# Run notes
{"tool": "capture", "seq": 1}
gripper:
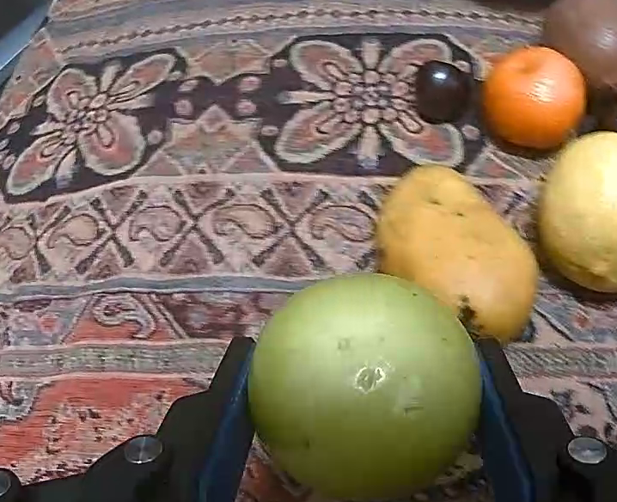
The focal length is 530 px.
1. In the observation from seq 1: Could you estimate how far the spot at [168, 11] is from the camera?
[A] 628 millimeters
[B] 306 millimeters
[B] 306 millimeters
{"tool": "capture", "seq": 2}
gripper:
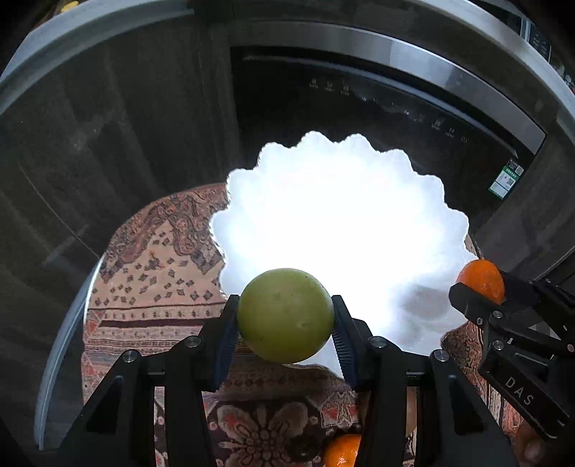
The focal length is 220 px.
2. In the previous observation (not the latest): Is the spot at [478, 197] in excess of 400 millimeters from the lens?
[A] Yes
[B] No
[B] No
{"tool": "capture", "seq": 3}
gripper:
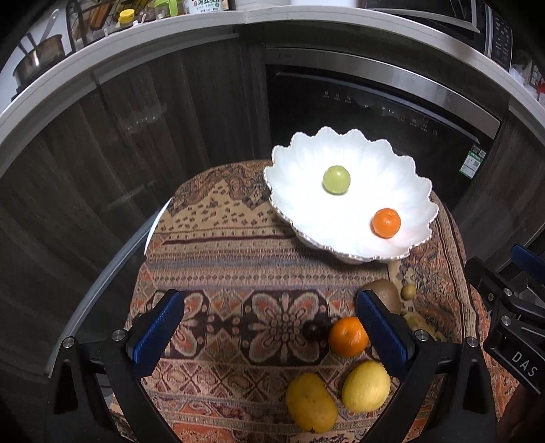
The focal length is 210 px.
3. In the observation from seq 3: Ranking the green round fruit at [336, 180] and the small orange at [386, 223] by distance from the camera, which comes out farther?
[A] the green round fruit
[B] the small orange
[A] the green round fruit
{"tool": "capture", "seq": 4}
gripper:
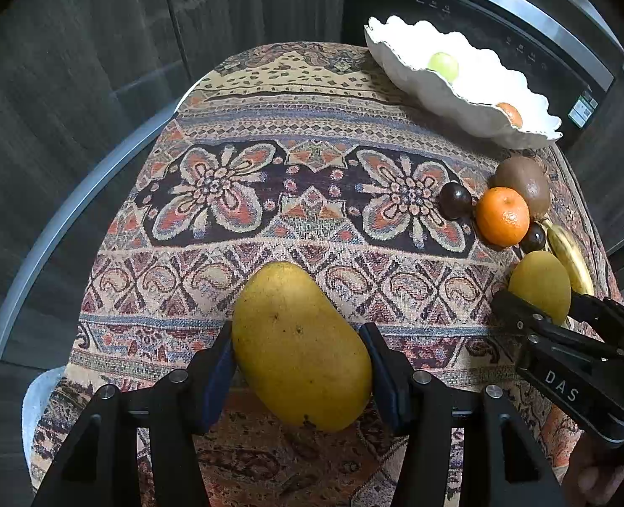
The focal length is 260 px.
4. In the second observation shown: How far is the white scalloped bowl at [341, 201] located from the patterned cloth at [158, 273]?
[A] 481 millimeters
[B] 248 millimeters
[B] 248 millimeters
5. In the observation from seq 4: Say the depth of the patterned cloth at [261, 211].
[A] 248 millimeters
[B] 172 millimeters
[B] 172 millimeters
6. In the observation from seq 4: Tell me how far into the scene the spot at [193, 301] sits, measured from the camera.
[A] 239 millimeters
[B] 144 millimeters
[B] 144 millimeters
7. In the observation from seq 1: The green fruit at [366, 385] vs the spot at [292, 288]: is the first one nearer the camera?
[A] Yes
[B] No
[A] Yes
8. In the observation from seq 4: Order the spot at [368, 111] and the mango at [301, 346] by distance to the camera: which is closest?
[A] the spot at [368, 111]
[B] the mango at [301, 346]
[B] the mango at [301, 346]
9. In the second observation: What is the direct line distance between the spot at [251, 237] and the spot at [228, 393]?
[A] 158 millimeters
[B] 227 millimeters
[A] 158 millimeters
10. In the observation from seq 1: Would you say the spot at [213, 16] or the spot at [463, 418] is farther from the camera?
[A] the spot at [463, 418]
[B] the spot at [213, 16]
[B] the spot at [213, 16]
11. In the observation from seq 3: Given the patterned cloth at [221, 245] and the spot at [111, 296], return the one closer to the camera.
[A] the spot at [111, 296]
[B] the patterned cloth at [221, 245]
[B] the patterned cloth at [221, 245]
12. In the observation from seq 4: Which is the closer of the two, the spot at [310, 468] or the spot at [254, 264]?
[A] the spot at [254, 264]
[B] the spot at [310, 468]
[B] the spot at [310, 468]
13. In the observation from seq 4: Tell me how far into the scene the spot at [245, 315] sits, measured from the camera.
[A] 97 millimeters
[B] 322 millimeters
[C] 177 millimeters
[A] 97 millimeters
